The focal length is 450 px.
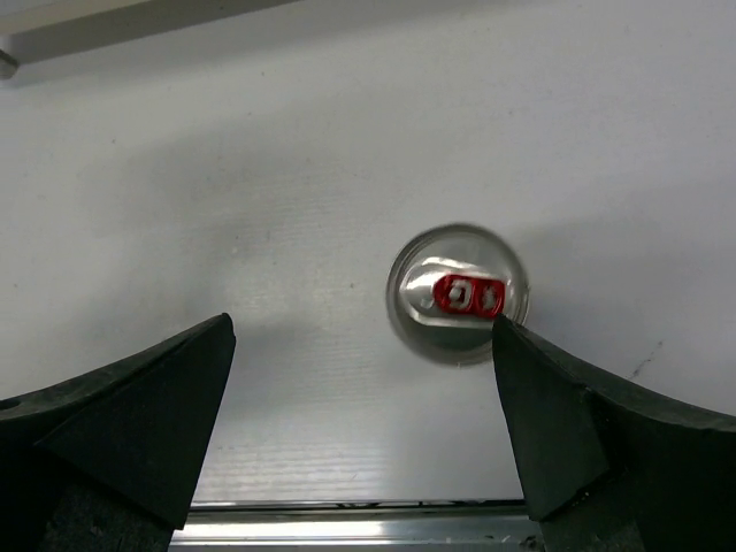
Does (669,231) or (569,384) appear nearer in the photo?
(569,384)

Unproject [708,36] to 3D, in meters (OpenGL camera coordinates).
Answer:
(0.218, 0.156, -0.294)

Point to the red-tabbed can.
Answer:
(458, 292)

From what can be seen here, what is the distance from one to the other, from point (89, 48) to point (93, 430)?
1.471ft

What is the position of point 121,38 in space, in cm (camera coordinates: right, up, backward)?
(-22.7, 20.9, -39.7)

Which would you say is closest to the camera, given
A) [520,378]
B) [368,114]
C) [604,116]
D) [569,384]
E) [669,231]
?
[569,384]

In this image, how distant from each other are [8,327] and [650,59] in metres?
0.519

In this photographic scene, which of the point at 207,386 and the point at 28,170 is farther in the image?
the point at 28,170

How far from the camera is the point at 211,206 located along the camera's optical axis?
1.128 feet

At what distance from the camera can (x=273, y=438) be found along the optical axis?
0.300 metres

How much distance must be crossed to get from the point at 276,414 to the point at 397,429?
0.270 ft

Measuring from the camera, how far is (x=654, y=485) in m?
0.059

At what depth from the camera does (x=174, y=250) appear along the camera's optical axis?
0.343 meters

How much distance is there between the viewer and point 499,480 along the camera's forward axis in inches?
10.55

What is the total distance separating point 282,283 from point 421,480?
0.158 metres

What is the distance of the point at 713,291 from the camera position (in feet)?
0.866

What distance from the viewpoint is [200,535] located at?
0.295 meters

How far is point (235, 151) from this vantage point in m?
0.349
